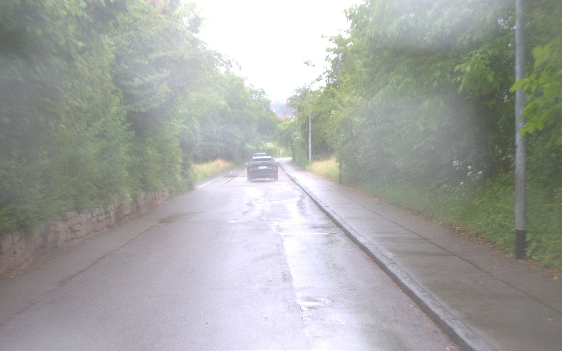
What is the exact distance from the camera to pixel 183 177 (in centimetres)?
3773

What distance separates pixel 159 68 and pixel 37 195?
10.8 metres

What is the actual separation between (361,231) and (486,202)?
2891mm

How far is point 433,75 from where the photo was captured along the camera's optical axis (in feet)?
56.3

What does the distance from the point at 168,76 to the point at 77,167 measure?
7958 millimetres

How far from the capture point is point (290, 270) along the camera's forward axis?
45.4ft

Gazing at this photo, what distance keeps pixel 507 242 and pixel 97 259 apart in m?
6.27

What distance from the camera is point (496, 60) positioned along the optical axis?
15819 millimetres

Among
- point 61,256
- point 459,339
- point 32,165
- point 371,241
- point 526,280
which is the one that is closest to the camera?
point 459,339

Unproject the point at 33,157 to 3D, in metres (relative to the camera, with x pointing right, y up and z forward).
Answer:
(-3.33, 0.19, 13.58)

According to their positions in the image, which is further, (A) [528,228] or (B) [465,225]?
(B) [465,225]

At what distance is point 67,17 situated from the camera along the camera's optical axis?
430 inches

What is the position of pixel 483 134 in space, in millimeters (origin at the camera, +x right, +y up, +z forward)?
(3696, 676, 18177)

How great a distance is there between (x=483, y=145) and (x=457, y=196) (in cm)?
199

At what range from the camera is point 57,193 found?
14648 mm

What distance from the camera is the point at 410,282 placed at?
11527 millimetres

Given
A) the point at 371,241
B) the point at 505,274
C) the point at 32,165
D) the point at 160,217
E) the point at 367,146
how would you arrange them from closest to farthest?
the point at 505,274 < the point at 32,165 < the point at 371,241 < the point at 160,217 < the point at 367,146

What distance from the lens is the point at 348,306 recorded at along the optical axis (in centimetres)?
1056

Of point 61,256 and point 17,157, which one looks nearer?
point 17,157

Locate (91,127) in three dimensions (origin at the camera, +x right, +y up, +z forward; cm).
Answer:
(-316, 75, 1689)

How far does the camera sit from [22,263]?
43.8ft

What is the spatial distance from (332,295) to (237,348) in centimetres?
313

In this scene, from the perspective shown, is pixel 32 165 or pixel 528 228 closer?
pixel 528 228
